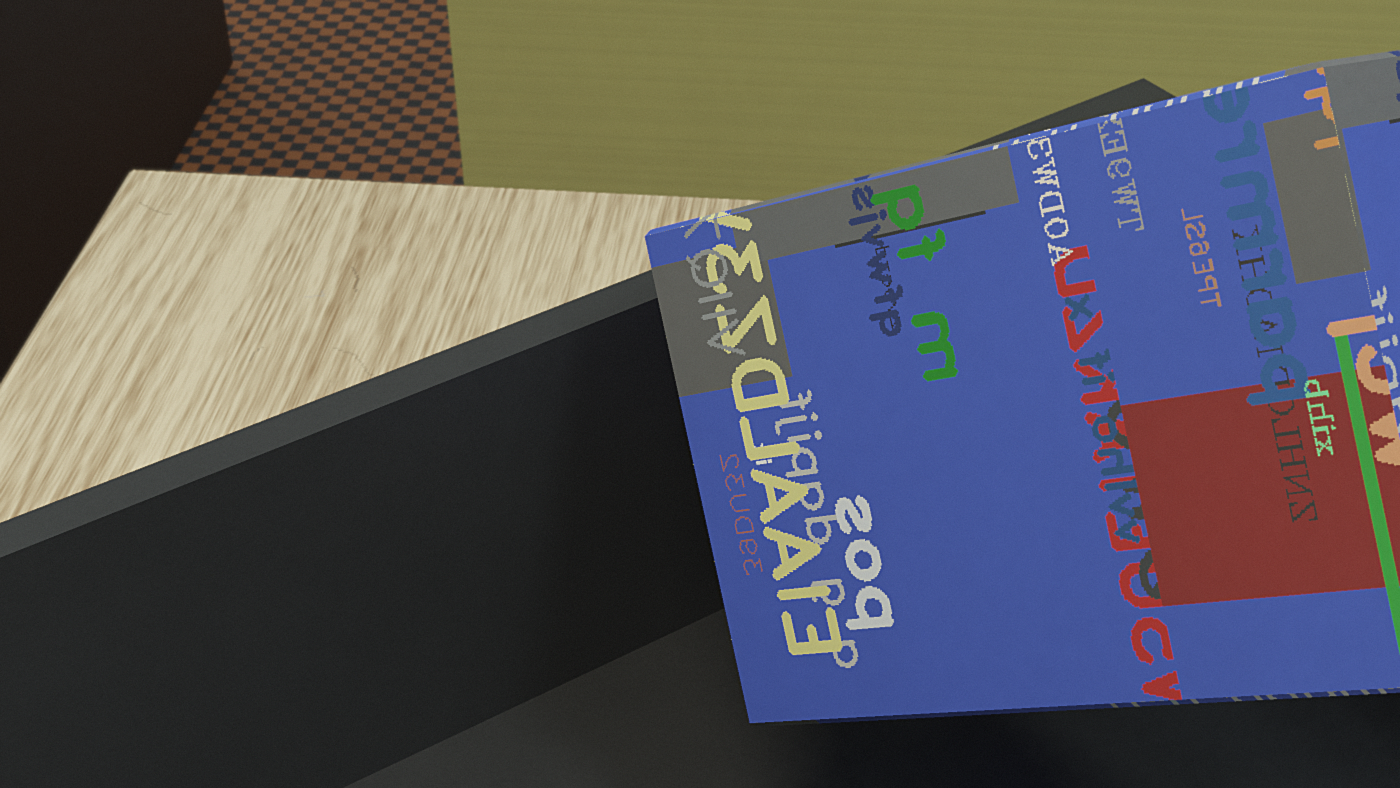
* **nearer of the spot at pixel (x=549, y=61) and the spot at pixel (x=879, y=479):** spot at pixel (x=879, y=479)
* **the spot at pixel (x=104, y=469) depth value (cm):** 47
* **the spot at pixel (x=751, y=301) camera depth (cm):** 34
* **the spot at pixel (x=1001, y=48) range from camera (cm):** 91
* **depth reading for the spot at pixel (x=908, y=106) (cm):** 93
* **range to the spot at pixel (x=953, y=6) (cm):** 90
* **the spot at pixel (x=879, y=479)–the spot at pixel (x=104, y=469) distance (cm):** 20
